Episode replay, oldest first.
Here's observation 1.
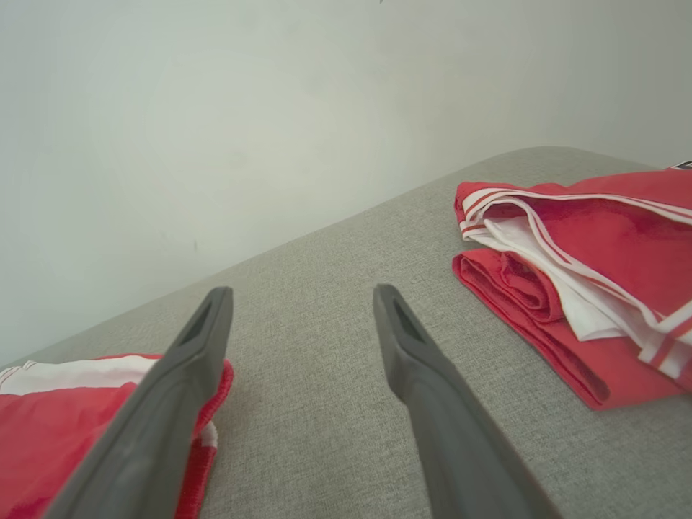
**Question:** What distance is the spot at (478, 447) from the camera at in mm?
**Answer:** 60 mm

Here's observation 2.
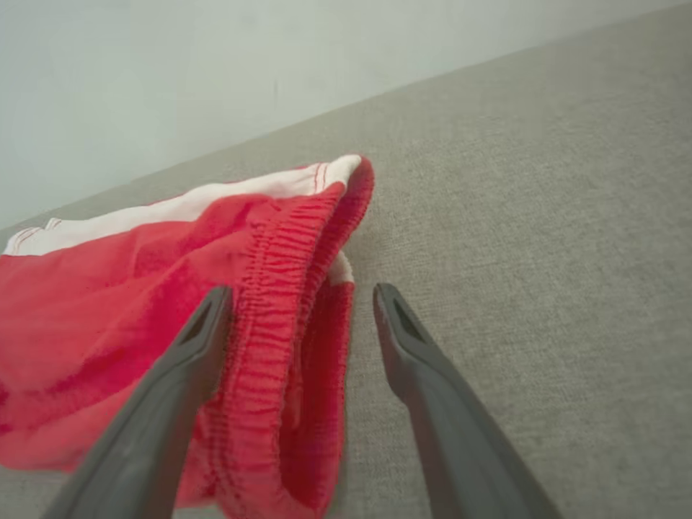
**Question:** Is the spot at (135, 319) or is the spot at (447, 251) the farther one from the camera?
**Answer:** the spot at (447, 251)

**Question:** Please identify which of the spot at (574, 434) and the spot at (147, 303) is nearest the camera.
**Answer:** the spot at (574, 434)

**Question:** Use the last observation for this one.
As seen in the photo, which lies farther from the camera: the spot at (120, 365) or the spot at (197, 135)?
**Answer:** the spot at (197, 135)

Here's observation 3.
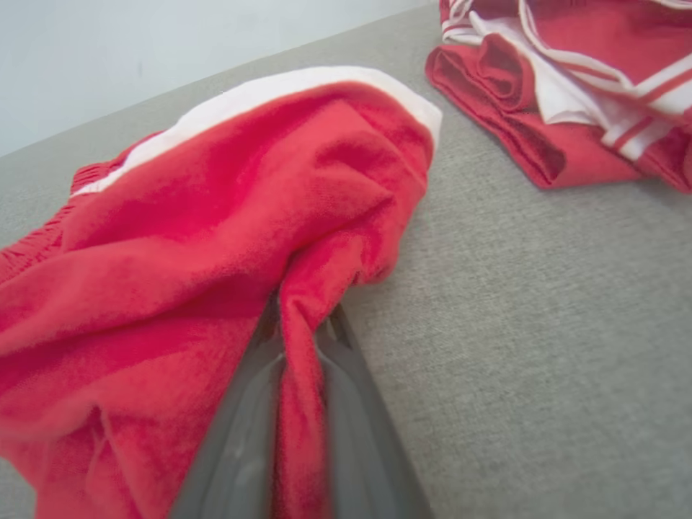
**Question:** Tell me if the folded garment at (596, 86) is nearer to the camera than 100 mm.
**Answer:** no

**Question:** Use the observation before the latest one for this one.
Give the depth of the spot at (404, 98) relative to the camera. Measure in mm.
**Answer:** 295 mm

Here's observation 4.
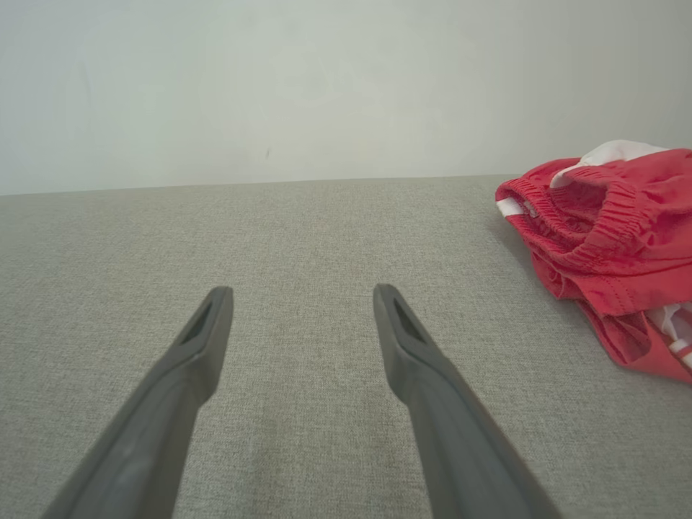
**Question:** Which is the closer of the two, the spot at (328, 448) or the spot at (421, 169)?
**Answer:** the spot at (328, 448)

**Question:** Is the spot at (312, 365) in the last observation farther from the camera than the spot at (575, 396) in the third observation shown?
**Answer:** yes

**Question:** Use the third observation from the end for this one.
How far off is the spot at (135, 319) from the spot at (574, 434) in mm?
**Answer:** 146 mm

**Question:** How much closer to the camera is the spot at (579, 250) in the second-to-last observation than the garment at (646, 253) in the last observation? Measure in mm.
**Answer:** 59 mm

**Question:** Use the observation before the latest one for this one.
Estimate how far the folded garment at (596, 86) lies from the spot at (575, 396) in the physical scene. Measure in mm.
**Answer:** 128 mm

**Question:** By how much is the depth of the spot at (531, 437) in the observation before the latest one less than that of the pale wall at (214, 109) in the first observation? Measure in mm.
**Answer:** 382 mm

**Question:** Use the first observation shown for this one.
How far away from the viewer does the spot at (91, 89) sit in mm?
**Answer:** 441 mm

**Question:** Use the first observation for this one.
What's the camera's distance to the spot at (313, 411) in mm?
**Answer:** 188 mm

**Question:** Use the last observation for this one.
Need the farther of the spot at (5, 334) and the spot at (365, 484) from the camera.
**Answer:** the spot at (5, 334)

